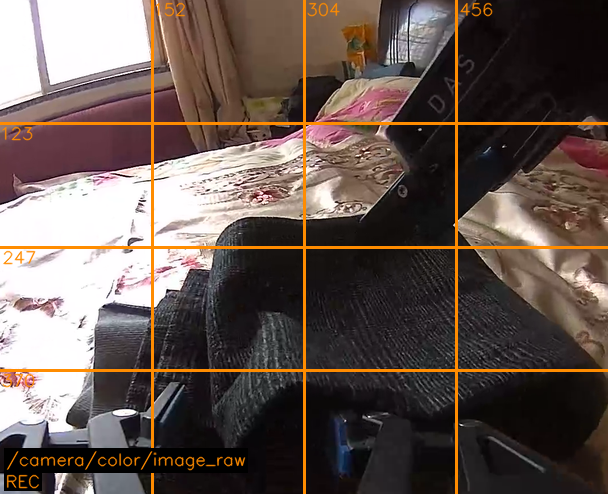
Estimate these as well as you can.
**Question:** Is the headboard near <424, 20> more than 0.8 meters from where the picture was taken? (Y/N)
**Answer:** Y

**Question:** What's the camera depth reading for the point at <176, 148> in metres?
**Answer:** approx. 2.1 meters

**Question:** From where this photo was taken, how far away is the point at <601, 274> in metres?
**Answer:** approx. 0.3 meters

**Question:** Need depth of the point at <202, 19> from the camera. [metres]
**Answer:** approx. 2.0 meters

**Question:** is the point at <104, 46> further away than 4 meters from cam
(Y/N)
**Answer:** N

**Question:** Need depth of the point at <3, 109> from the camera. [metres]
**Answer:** approx. 1.8 meters

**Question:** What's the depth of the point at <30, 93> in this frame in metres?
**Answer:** approx. 1.9 meters

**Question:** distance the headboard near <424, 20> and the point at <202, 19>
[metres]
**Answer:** approx. 1.2 meters

